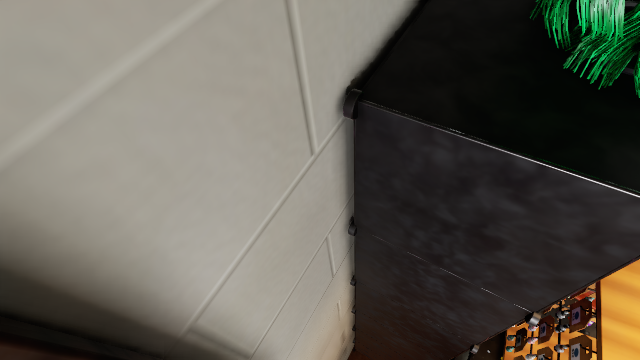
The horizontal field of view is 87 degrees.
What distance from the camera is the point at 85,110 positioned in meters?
0.143

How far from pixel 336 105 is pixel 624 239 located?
0.309 metres

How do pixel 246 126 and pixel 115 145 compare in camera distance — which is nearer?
pixel 115 145

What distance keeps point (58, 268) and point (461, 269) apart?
52.1cm

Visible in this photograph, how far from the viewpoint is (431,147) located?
36.3 cm

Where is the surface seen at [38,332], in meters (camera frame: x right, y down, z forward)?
(-0.127, 0.069, 0.152)

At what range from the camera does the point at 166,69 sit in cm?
16.9

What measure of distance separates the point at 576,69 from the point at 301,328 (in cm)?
57.8

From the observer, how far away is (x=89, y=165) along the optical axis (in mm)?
154

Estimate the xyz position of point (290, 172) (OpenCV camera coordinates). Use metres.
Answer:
(-0.030, -0.008, 0.336)

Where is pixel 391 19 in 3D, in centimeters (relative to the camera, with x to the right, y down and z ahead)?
(8.8, -19.8, 41.4)

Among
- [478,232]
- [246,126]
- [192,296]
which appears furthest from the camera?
[478,232]

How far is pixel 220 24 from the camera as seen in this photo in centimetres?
18.7

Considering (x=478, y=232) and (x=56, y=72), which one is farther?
(x=478, y=232)

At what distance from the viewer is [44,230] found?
14.8 centimetres

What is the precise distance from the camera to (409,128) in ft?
1.177

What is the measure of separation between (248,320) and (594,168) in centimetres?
38.2

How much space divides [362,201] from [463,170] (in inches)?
7.85

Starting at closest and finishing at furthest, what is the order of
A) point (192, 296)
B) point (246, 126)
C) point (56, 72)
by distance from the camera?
point (56, 72) → point (246, 126) → point (192, 296)

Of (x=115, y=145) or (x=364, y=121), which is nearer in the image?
(x=115, y=145)

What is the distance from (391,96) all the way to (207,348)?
32.2cm

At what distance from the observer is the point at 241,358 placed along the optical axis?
0.422 metres

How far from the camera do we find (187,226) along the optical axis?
231 mm
